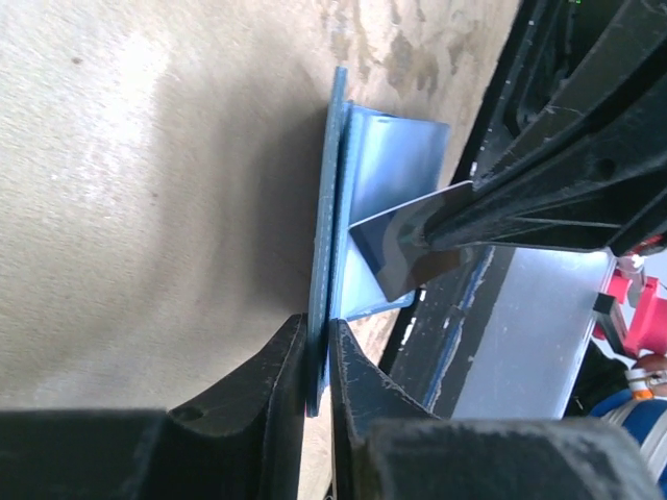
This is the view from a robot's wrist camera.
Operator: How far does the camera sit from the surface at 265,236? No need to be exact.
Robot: The camera is 0.18 meters from the surface at 265,236.
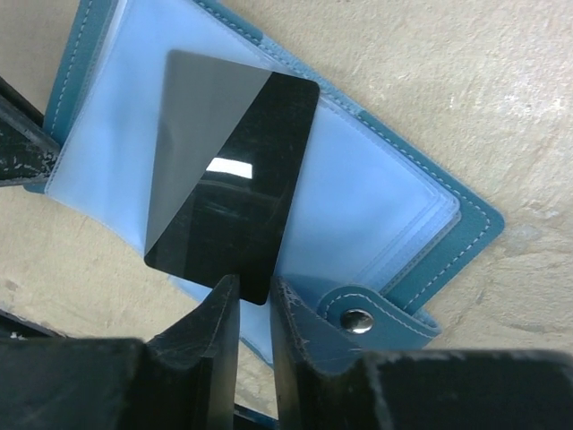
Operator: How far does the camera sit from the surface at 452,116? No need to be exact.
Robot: The camera is 0.13 meters from the surface at 452,116.
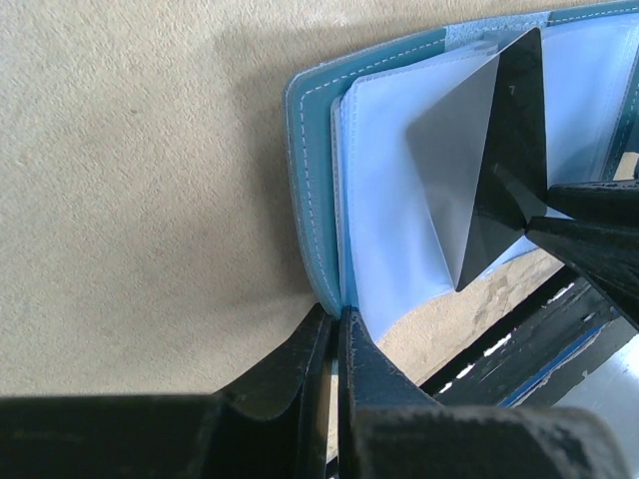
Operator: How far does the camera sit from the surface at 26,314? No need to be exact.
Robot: The camera is 0.12 meters from the surface at 26,314.
